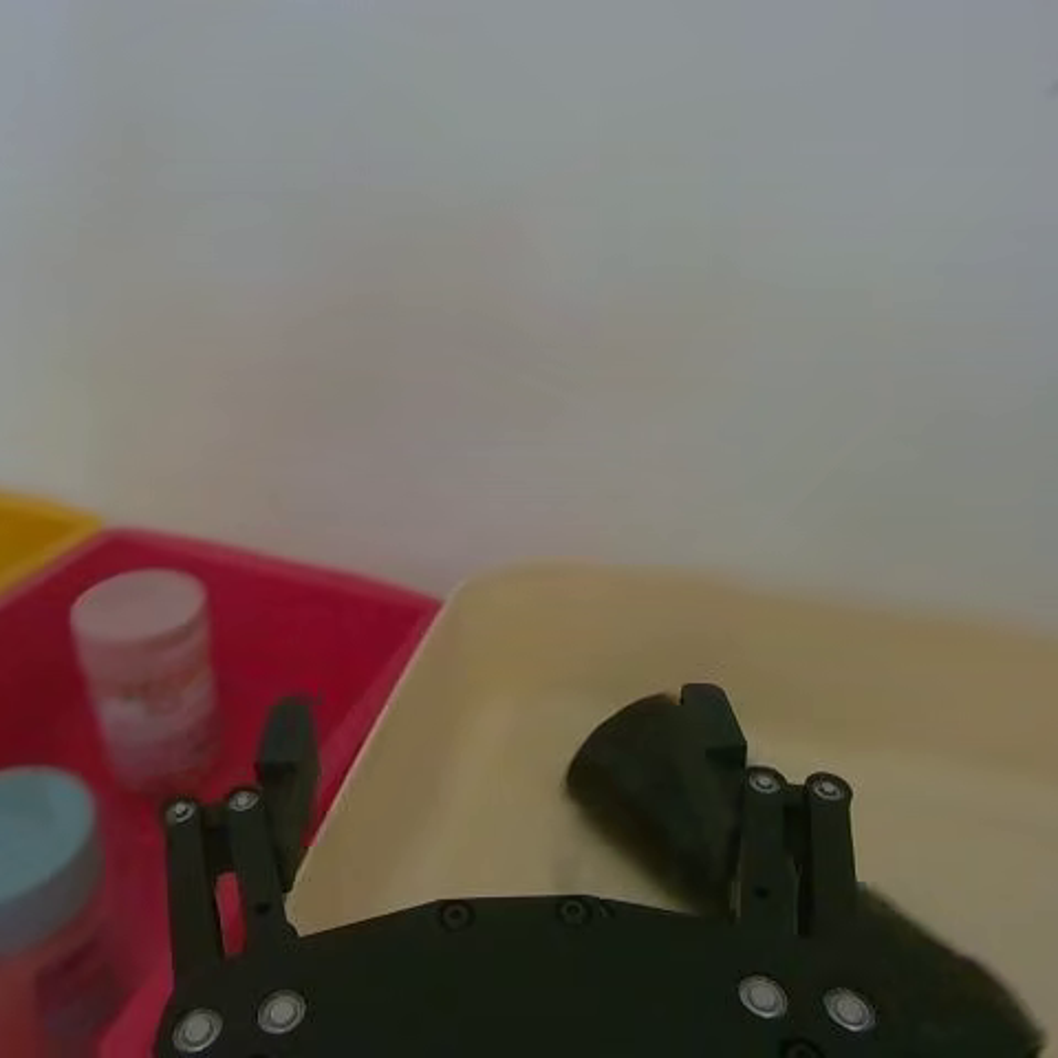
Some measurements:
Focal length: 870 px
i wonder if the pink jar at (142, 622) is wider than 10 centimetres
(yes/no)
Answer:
no
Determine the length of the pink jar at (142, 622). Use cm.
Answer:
9.0 centimetres
